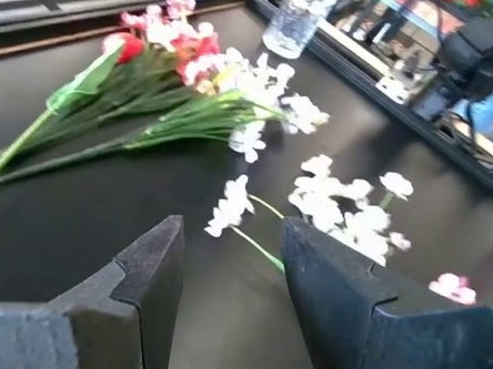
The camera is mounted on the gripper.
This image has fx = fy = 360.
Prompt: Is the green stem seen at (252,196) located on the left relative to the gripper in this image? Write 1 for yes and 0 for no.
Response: 0

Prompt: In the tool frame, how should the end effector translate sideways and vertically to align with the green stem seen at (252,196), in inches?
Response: Move 1.4 in to the right and 3.3 in down.

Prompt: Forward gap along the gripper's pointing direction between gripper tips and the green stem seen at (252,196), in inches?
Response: 8.7 in in the pointing direction.

